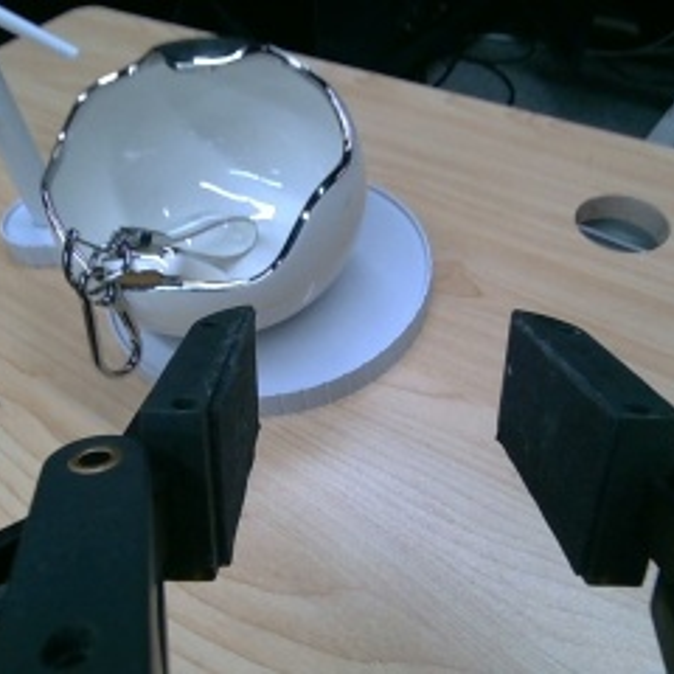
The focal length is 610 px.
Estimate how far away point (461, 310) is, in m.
0.306
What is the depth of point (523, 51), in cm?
177.9
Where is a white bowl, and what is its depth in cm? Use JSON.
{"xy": [209, 136], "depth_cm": 30.8}
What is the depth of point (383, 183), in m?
0.378
